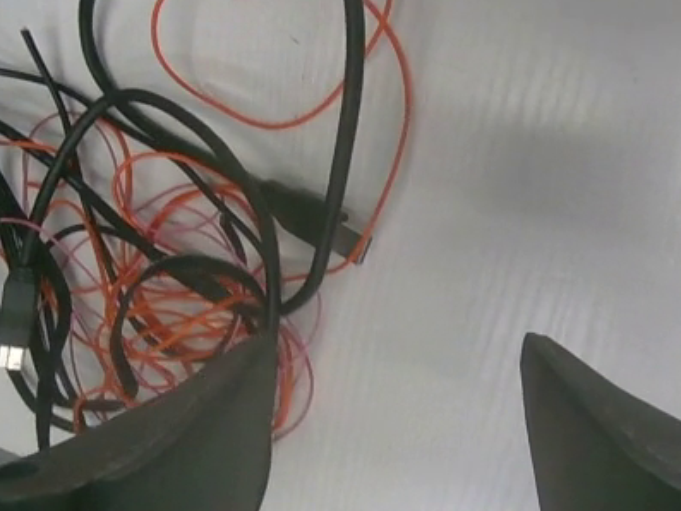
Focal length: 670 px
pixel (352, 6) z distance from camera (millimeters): 224
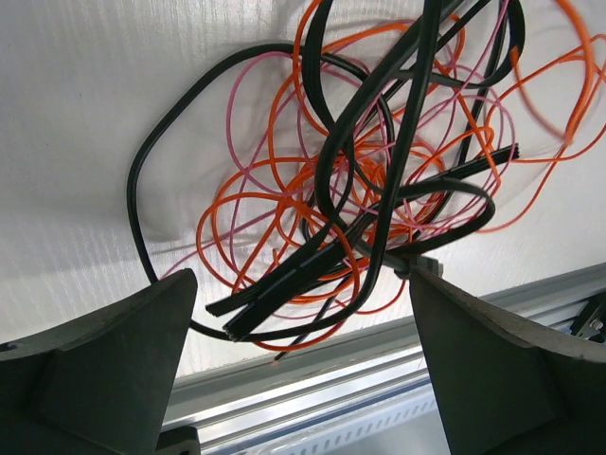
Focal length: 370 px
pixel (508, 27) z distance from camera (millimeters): 156
